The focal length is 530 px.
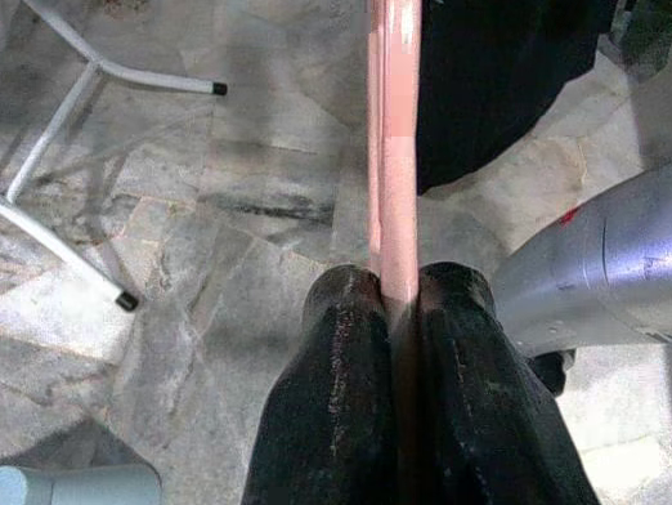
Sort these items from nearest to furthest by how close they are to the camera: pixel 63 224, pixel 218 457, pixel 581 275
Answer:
pixel 581 275 < pixel 218 457 < pixel 63 224

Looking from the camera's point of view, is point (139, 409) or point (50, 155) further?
point (50, 155)

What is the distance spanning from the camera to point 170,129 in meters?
1.062

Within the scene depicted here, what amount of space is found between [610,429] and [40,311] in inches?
36.63

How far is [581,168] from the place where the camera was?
984 millimetres

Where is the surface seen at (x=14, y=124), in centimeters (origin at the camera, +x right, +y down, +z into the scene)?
(-65.5, -26.2, 108.2)

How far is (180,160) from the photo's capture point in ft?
3.361

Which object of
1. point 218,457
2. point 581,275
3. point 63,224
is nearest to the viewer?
point 581,275

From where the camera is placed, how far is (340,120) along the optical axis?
1063 millimetres

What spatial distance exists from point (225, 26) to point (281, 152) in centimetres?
40.2

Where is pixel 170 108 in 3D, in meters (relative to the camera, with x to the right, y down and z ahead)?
(-0.341, -0.297, 1.088)

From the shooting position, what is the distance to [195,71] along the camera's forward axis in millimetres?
1142

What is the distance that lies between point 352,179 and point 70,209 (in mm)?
527

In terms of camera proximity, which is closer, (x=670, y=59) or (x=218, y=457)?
(x=218, y=457)

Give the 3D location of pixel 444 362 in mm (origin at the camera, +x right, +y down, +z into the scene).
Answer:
(14, 14, 66)

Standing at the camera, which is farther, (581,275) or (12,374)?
(12,374)

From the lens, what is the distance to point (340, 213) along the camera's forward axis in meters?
0.955

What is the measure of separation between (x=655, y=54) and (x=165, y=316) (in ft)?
3.781

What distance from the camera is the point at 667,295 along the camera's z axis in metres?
0.265

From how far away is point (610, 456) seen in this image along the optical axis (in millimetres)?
734

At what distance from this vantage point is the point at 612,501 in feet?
2.314

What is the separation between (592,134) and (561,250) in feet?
2.689

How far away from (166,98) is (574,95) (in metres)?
0.855
